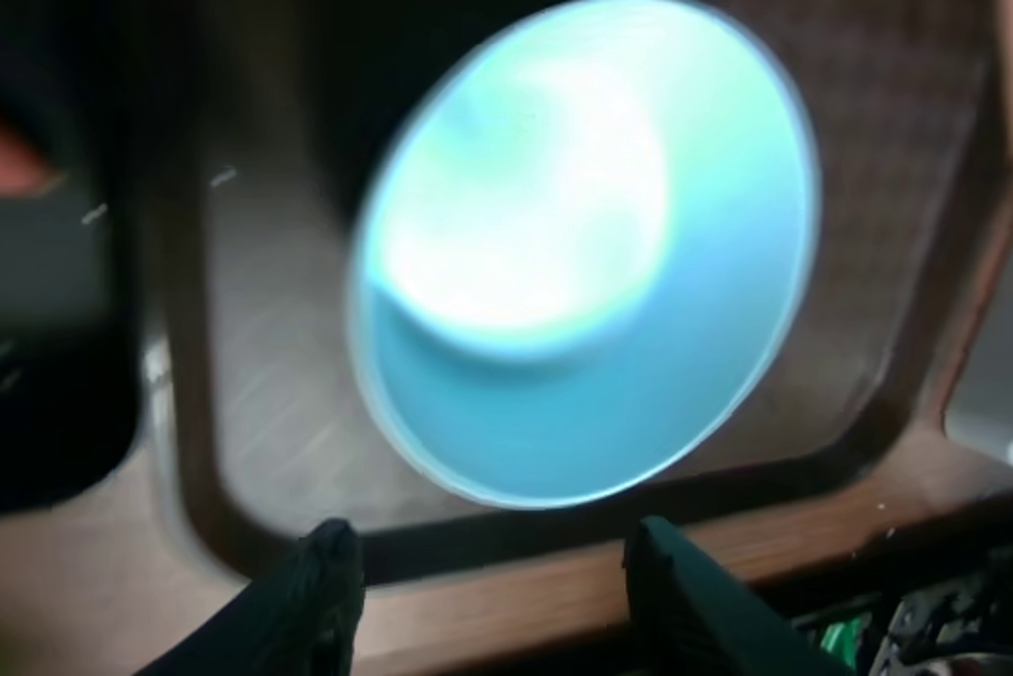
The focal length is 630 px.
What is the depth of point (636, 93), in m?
0.158
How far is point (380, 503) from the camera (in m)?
0.199
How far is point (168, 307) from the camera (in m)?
0.147
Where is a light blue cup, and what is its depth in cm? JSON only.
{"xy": [588, 232], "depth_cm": 18.8}
